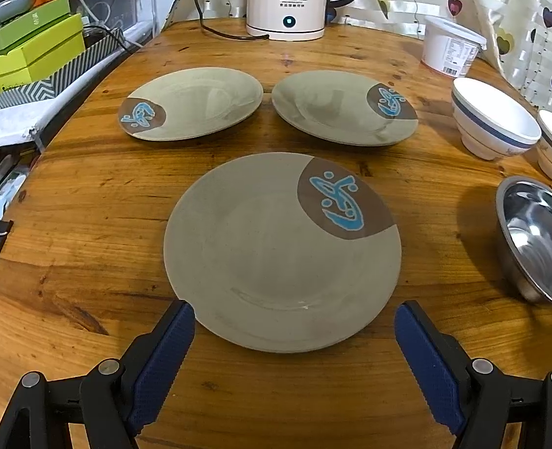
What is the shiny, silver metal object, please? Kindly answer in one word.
Bowl
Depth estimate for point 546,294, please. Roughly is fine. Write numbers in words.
thirteen centimetres
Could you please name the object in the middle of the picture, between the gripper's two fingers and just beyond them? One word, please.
Plate
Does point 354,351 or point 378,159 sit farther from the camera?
point 378,159
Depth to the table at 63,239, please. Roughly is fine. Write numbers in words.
nineteen centimetres
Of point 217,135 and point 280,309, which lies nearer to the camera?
point 280,309
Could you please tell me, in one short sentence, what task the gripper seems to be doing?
The gripper seems to be reaching for a plate on the table.
